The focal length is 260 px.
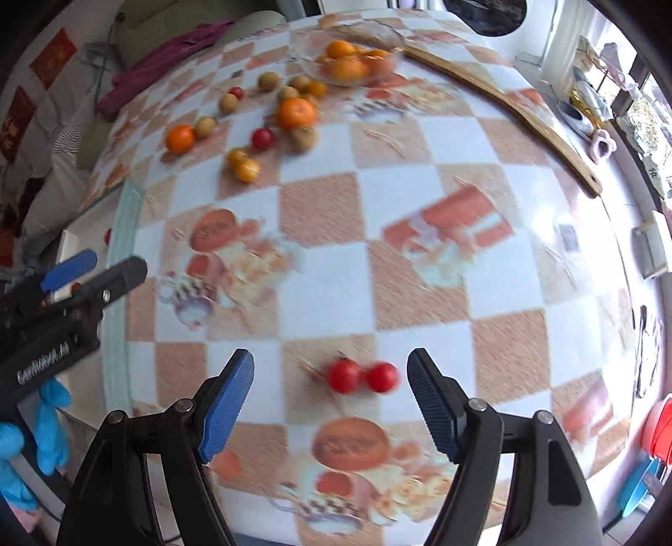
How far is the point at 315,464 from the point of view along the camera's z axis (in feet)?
0.496

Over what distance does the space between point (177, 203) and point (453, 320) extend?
27.9 centimetres

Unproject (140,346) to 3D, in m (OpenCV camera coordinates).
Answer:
(-0.188, 0.060, 0.203)

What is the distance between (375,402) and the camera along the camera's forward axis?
156 mm

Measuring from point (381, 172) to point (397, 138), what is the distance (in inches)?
1.75

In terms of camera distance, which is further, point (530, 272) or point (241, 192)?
point (241, 192)

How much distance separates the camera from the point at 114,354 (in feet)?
0.604

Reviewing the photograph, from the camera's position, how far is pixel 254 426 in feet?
0.547

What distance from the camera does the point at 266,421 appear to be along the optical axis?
0.166 meters

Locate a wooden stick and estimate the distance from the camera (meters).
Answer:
[504, 100], 0.174 meters

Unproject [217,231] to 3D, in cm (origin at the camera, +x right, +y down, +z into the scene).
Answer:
(-9.8, -4.9, 20.9)

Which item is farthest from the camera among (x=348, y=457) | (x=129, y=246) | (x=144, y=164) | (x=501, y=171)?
(x=144, y=164)

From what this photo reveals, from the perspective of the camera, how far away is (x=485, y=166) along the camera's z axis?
6.92 inches

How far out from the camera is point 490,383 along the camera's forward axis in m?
0.143

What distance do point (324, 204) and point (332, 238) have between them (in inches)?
1.21

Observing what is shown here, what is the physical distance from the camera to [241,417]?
170 millimetres
